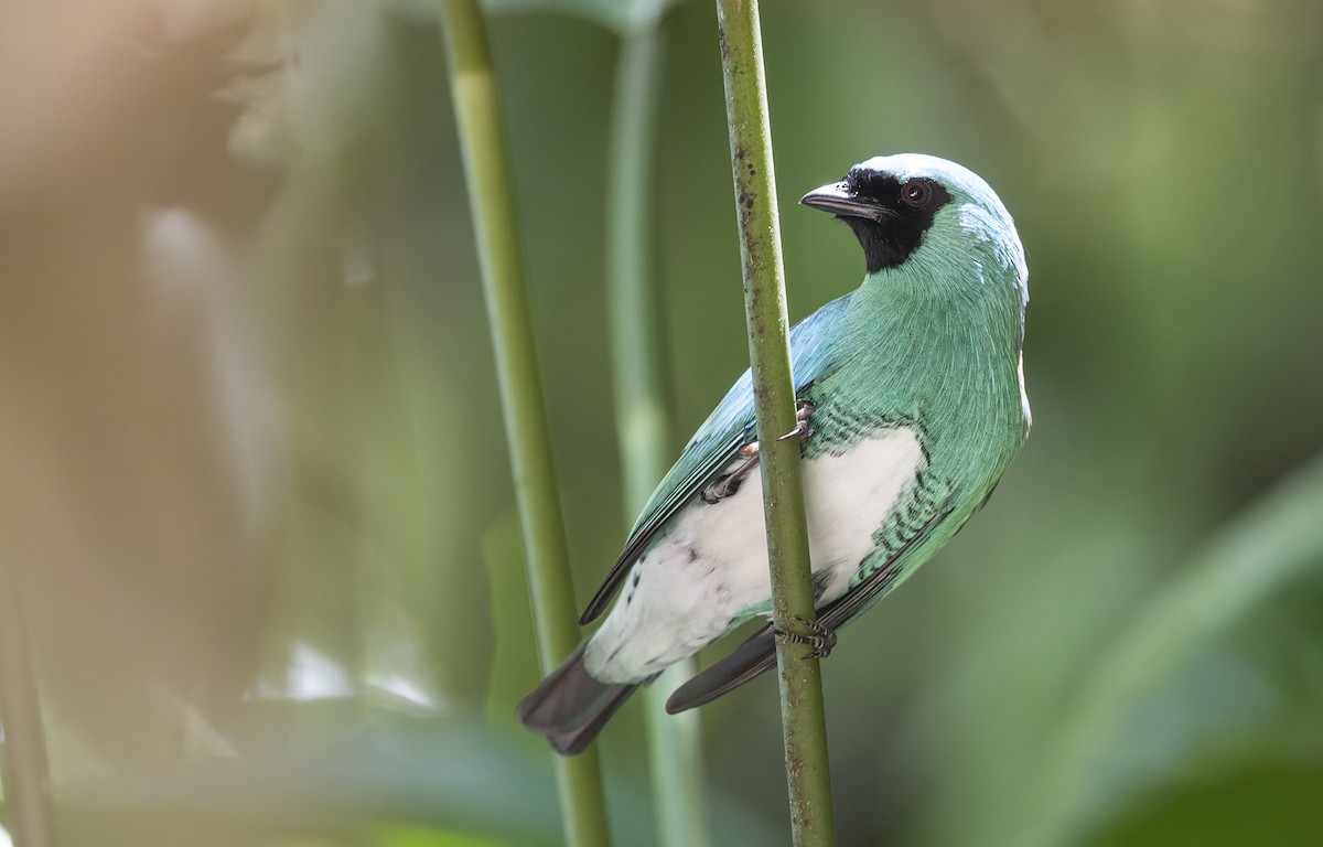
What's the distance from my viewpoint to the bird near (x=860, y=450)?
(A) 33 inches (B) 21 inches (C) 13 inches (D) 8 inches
C
